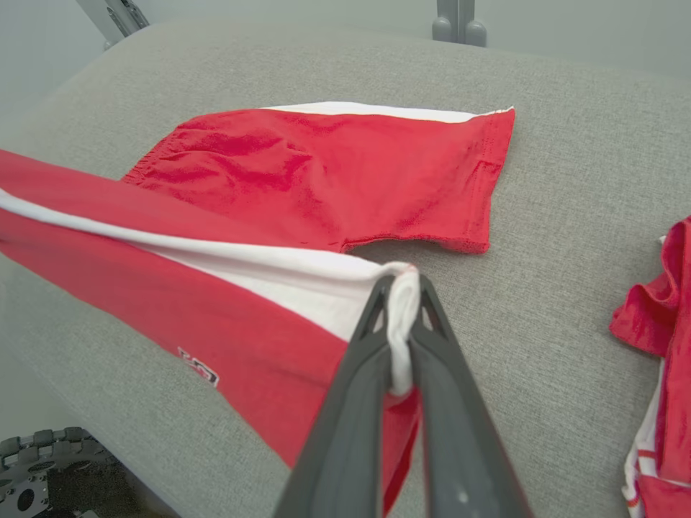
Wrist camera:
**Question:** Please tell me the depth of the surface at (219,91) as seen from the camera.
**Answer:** 418mm

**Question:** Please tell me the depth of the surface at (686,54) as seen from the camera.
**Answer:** 462mm

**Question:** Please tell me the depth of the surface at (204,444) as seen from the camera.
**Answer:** 243mm

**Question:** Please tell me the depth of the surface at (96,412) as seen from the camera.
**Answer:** 285mm

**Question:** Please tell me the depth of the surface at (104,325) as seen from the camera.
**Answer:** 309mm

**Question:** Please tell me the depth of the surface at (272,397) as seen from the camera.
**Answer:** 131mm

